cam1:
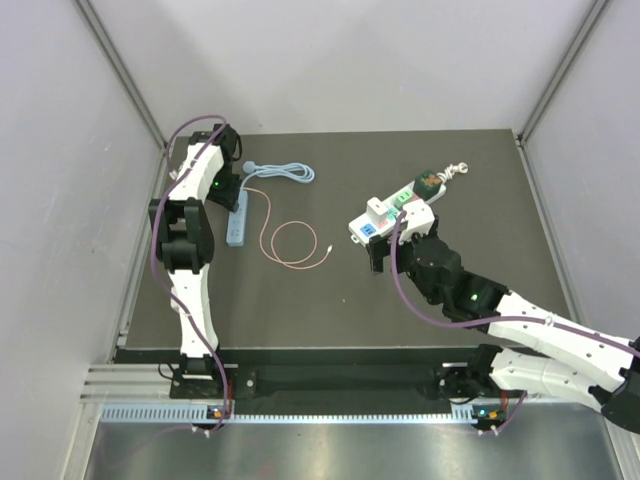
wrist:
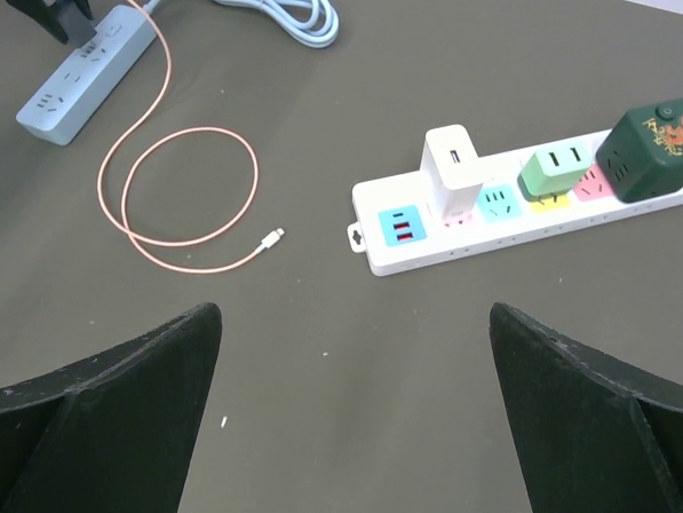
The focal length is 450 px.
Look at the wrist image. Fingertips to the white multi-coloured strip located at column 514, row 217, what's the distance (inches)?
Estimated at 10.2 inches.
